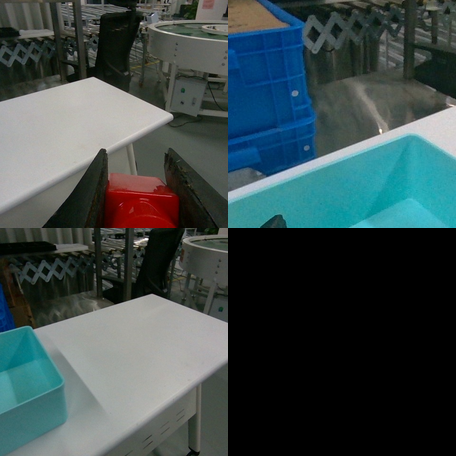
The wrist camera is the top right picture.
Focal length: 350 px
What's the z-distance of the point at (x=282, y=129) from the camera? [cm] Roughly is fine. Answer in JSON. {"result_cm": 60}
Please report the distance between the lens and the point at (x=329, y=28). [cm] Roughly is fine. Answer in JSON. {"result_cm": 158}
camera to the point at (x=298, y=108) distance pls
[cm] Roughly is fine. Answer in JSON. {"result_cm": 60}
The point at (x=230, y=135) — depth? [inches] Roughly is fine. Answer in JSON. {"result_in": 23}
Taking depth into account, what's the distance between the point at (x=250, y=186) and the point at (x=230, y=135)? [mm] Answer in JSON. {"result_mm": 92}
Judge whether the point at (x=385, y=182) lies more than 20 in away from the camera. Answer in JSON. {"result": false}
